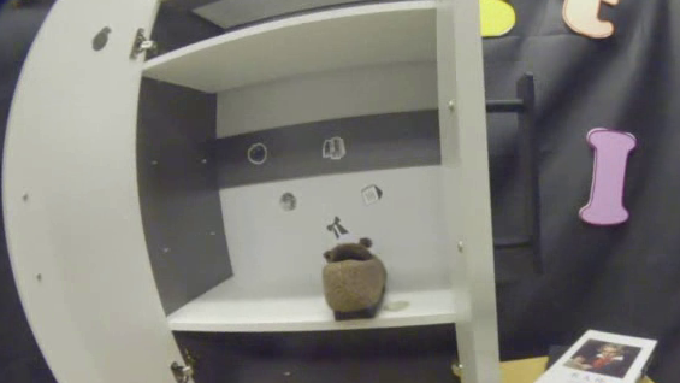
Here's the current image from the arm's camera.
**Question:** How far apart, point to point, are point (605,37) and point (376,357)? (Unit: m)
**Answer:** 1.176

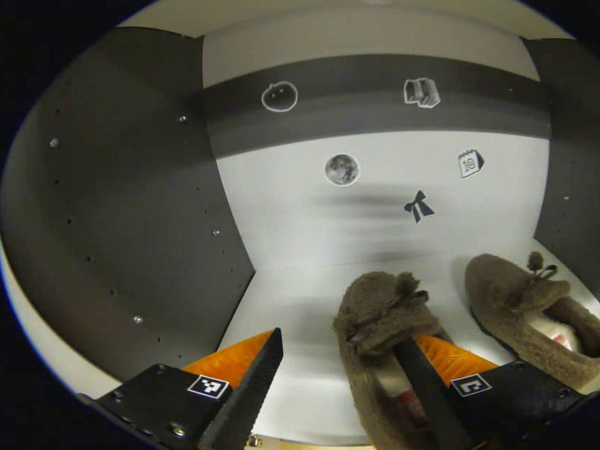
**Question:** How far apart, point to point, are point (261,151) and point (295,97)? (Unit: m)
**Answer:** 0.081

